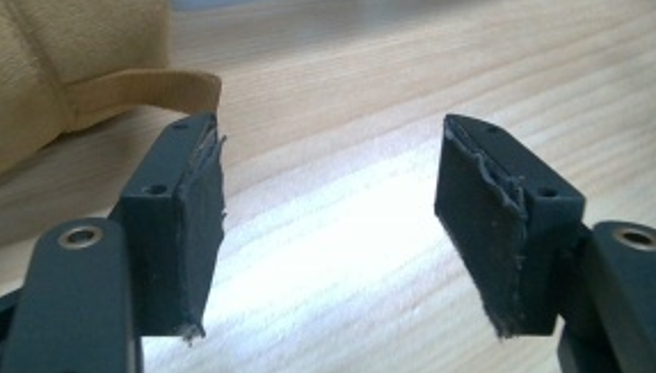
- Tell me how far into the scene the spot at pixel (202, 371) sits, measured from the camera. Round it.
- 15cm
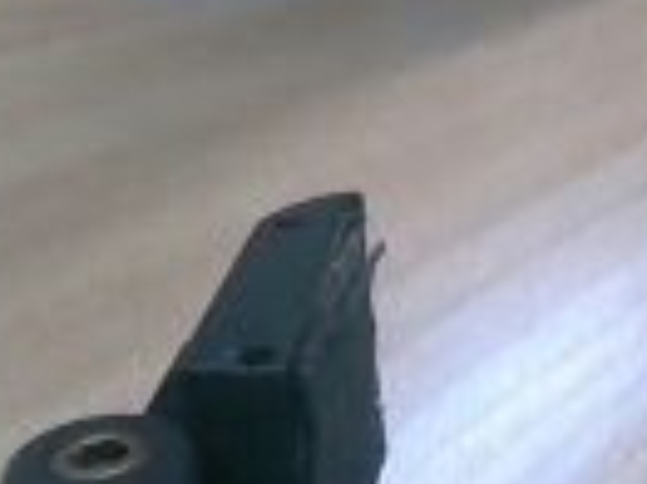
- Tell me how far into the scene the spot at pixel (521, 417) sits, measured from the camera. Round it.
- 18cm
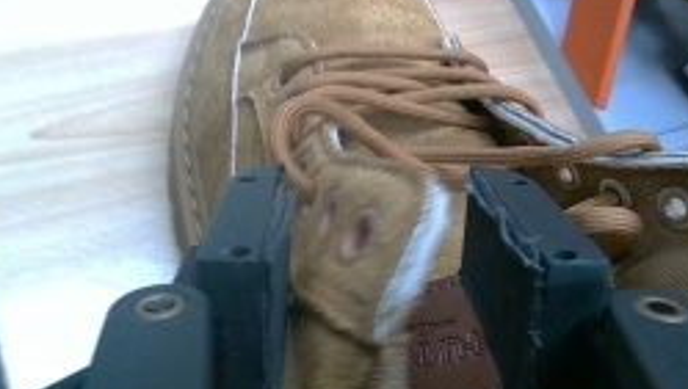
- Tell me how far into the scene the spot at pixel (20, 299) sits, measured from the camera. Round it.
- 20cm
